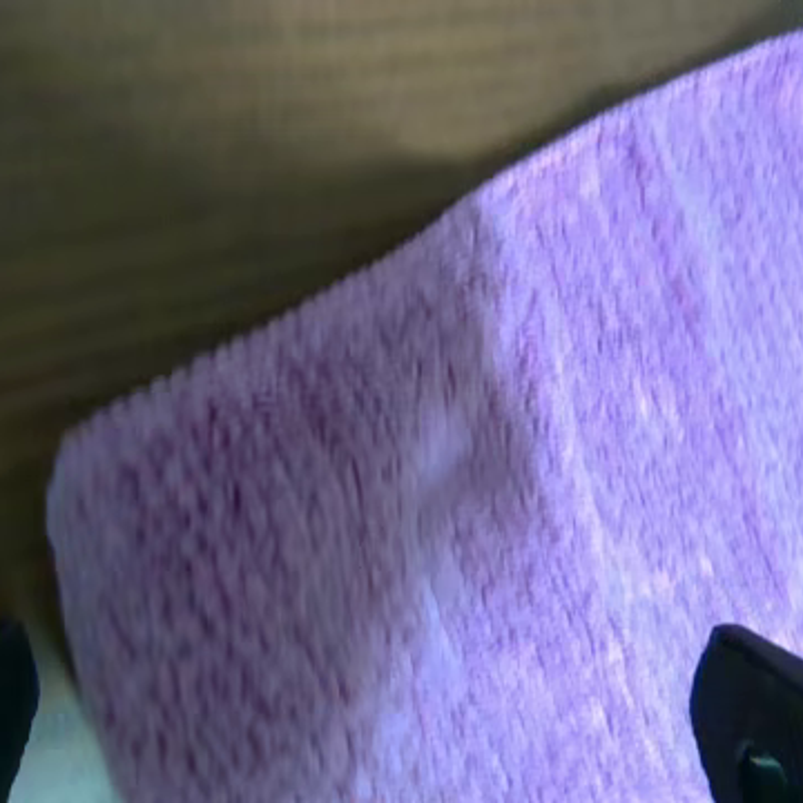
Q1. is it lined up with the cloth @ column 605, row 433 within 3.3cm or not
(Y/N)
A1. N.

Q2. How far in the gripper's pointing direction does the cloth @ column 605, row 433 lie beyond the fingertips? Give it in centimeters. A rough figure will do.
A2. 7

